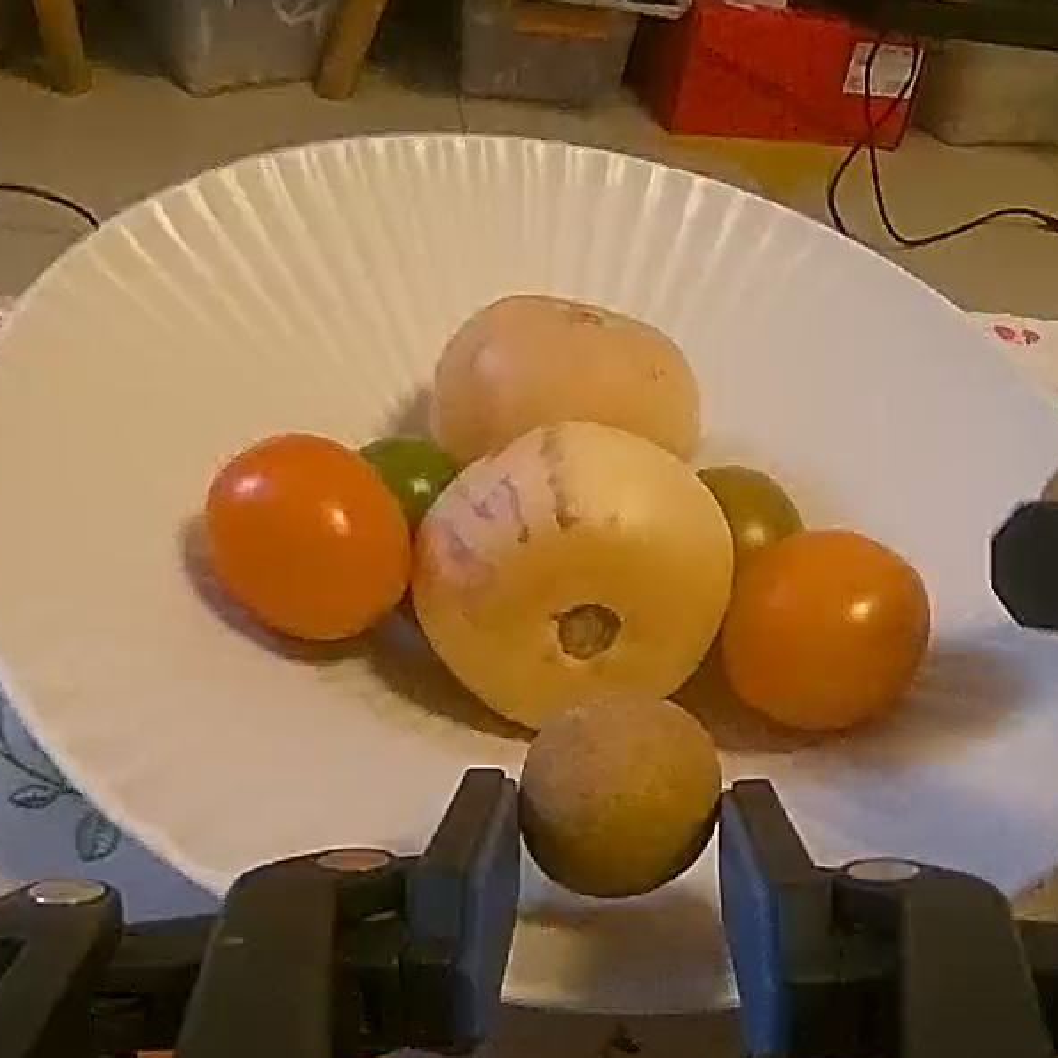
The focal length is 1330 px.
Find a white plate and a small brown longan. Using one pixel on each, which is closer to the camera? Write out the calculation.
White plate: pixel (231, 281), depth ≈ 25.7 cm
Small brown longan: pixel (622, 796), depth ≈ 14.7 cm
Comparison: 14.7 < 25.7
Closer to the camera: small brown longan
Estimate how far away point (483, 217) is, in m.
0.291
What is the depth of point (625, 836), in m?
0.146
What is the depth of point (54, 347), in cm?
22.2
